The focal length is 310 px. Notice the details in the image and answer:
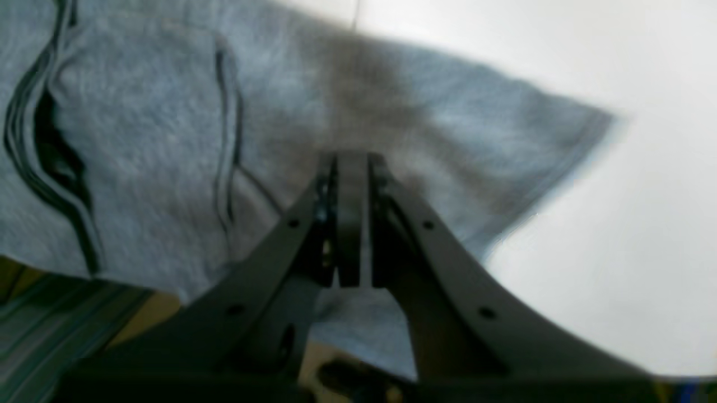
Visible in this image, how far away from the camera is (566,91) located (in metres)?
0.17

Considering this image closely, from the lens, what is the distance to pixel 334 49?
15.6 cm

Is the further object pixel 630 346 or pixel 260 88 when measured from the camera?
pixel 630 346

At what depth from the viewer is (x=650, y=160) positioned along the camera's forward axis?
18.0cm

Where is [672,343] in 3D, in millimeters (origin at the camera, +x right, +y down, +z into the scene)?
(235, 107, 226)

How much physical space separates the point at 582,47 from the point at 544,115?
0.04m

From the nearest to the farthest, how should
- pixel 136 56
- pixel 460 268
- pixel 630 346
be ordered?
pixel 460 268
pixel 136 56
pixel 630 346

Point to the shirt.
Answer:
(140, 139)

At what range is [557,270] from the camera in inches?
8.14

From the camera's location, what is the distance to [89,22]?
0.14 m

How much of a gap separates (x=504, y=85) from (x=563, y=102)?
3.5 centimetres

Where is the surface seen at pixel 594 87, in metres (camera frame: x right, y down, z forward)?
(0.128, -0.063, 0.167)

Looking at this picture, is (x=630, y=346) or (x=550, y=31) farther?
(x=630, y=346)

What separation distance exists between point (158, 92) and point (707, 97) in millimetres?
296

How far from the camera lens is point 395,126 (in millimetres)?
158

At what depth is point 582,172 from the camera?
0.18 meters

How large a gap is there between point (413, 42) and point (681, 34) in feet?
0.47

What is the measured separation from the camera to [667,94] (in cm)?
16.8
